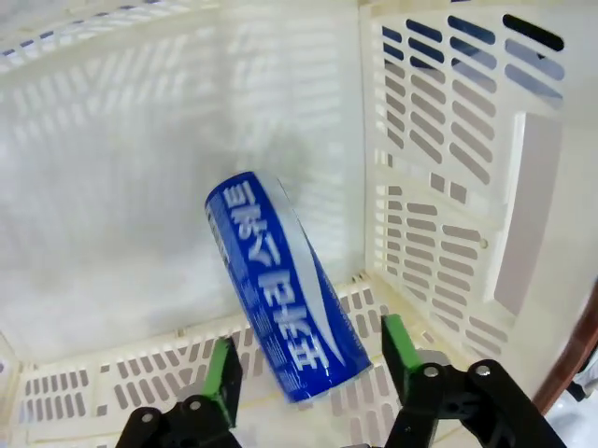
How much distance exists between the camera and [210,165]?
0.216 m

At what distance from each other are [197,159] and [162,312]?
12.9cm

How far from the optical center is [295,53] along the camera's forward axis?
19.8 centimetres

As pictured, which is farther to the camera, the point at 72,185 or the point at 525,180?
the point at 72,185

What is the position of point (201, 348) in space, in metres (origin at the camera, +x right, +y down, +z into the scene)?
(-0.084, 0.085, 0.252)

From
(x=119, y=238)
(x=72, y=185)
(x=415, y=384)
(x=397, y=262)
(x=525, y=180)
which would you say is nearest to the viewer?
(x=415, y=384)

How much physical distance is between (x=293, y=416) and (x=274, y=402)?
1.7cm

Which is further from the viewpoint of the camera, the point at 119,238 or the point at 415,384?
the point at 119,238

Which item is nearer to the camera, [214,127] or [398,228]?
[214,127]

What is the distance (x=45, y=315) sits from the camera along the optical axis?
0.713 ft

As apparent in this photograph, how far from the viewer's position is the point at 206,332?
0.265 m

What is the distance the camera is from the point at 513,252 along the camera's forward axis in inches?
5.71

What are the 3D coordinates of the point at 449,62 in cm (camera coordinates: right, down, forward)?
(7.5, -9.4, 14.7)

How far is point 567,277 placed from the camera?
0.373ft

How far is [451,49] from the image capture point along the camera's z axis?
0.467 feet

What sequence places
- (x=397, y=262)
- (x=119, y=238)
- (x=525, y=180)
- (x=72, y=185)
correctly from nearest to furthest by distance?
(x=525, y=180) < (x=72, y=185) < (x=119, y=238) < (x=397, y=262)

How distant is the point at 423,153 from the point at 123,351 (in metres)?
0.280

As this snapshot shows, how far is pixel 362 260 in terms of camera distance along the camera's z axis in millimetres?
300

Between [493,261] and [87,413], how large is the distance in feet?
0.969

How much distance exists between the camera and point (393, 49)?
7.31 inches

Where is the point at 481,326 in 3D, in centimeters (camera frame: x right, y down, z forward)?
(10.4, 5.0, 17.8)

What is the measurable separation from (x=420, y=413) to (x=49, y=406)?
0.928ft

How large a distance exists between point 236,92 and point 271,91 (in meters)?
0.023
